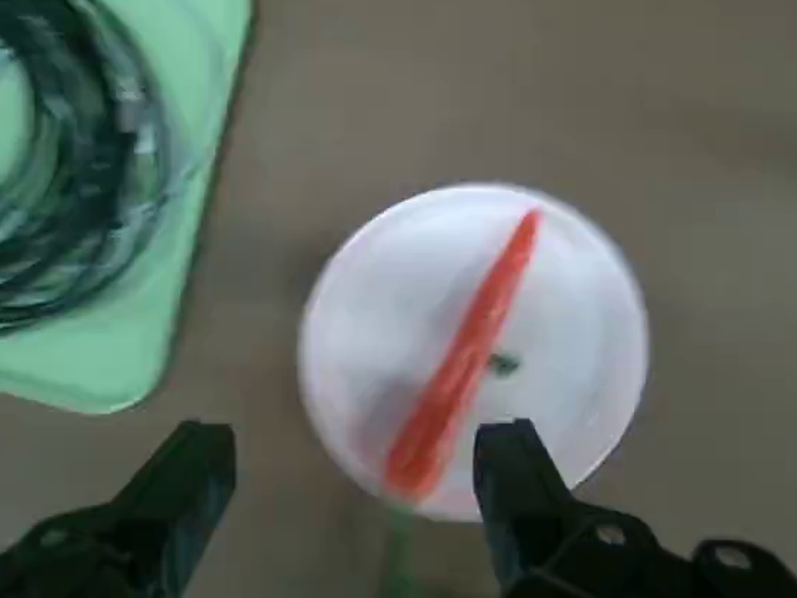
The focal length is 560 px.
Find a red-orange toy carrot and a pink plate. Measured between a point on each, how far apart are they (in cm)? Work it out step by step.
Red-orange toy carrot: pixel (471, 335), depth ≈ 30.5 cm
Pink plate: pixel (581, 280), depth ≈ 30.8 cm
Gap in the image plane ≈ 6.7 cm
Depth gap = 30.8 - 30.5 = 0.3 cm
Total distance = sqrt(gap in the image plane^2 + depth gap^2) = sqrt(6.7^2 + 0.3^2) = 6.7 cm
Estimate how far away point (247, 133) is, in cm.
31.0
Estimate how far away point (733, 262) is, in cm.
31.6
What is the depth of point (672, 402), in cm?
32.3
